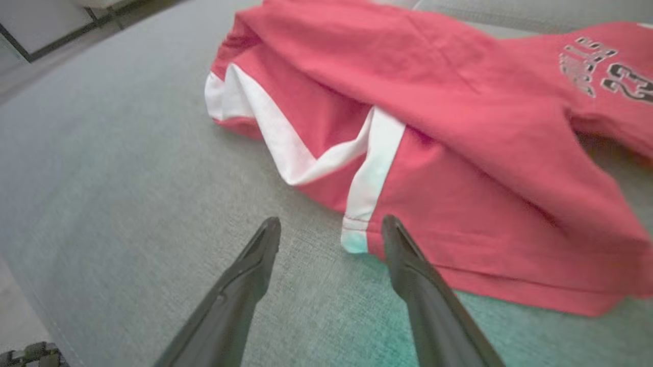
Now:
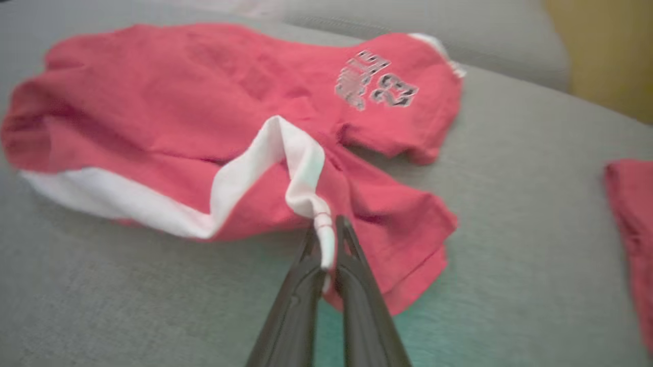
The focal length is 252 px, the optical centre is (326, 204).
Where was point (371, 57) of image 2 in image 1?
[593, 44]
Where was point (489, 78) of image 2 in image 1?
out of view
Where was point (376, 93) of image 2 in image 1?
[607, 81]
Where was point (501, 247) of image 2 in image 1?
out of view
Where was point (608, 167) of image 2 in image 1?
out of view
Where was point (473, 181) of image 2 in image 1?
out of view
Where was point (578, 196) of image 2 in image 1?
out of view
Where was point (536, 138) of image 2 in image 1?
out of view
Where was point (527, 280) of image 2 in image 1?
out of view
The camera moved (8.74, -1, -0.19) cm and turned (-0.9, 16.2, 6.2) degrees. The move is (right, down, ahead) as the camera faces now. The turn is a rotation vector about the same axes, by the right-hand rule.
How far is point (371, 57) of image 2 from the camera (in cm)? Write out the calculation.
In image 1: (593, 44)
Lens distortion: too large to triangulate
Depth by eye ≈ 21.6 cm
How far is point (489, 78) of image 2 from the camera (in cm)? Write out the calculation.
In image 1: out of view, so can't triangulate
Depth by eye ≈ 27.9 cm
